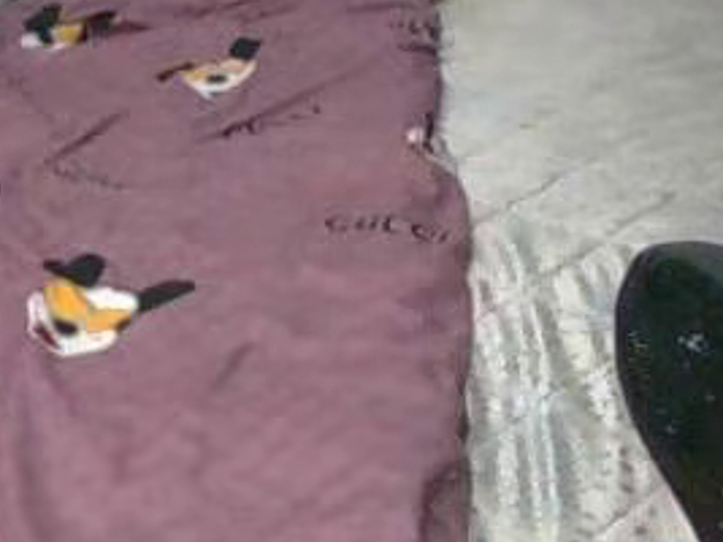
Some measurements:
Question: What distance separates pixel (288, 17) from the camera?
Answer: Around 51.0 in.

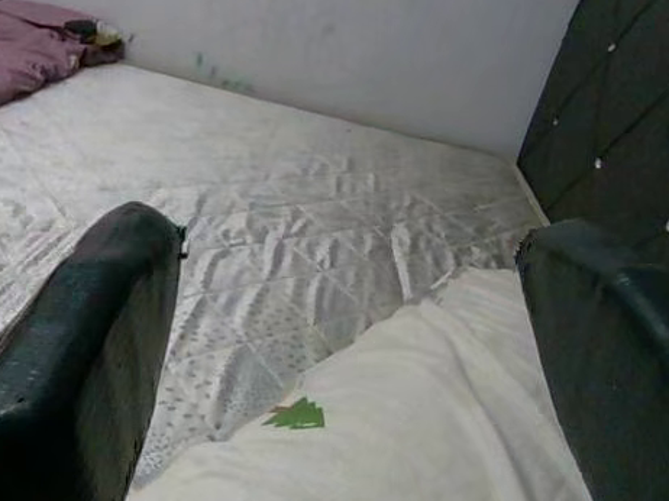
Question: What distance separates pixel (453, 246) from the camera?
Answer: Around 40.9 in.

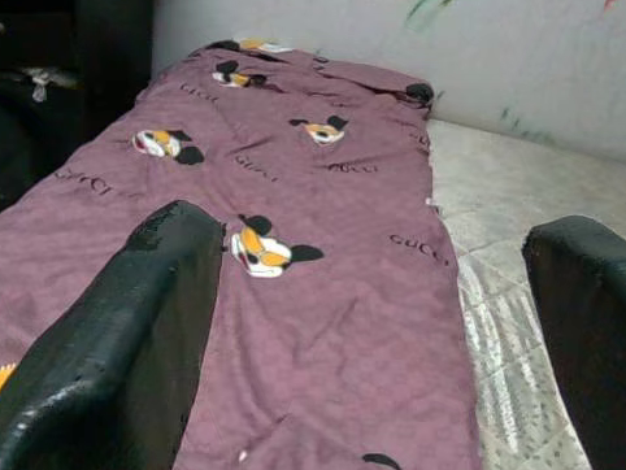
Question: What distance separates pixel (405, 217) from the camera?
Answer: Around 34.1 in.

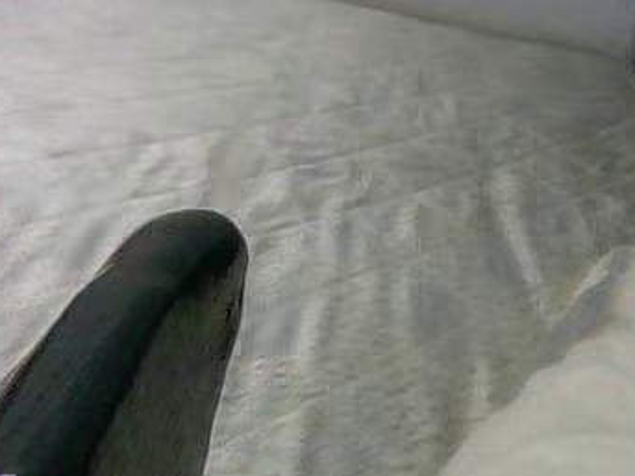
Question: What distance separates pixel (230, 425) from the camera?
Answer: Around 21.8 in.

